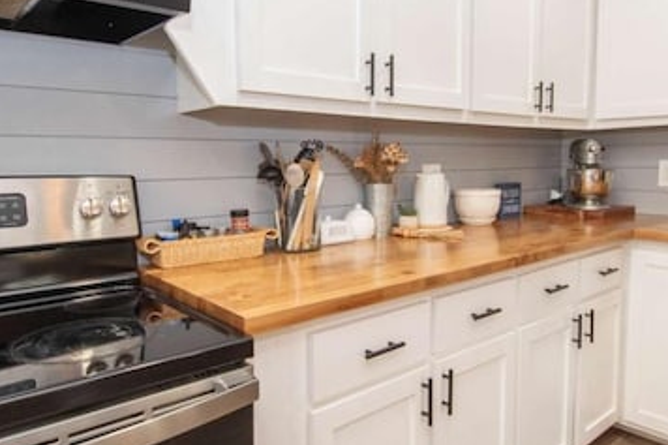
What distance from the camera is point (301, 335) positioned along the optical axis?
3.59 feet

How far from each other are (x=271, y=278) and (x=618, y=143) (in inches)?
86.4

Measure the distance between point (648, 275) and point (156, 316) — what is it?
72.7 inches

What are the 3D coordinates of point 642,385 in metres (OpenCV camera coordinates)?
(1.22, 0.63, 2.12)

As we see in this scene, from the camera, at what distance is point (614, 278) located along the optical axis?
6.66ft

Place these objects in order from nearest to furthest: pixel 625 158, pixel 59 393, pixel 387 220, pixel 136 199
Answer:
pixel 59 393 < pixel 136 199 < pixel 387 220 < pixel 625 158

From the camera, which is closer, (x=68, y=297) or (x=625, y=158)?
(x=68, y=297)

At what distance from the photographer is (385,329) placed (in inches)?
48.7

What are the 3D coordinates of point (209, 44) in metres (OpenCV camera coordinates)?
(-0.29, -0.42, 1.21)

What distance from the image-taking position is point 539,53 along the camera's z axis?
82.4 inches

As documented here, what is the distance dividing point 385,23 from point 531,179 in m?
1.49

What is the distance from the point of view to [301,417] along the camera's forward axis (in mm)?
1117

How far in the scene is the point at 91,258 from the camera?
1.27 metres

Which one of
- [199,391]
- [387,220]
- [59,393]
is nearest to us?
[59,393]

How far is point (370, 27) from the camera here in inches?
59.0

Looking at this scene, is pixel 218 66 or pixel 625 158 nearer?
pixel 218 66

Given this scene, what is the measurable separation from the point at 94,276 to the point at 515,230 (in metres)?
1.50

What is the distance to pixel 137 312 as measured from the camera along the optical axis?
1151 millimetres

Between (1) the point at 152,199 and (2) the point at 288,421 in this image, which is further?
(1) the point at 152,199

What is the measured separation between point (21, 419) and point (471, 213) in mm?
1787

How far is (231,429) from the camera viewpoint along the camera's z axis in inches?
36.9

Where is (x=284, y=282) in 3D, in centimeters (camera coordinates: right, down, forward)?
(-11, 13, 123)

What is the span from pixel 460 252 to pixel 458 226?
2.10ft
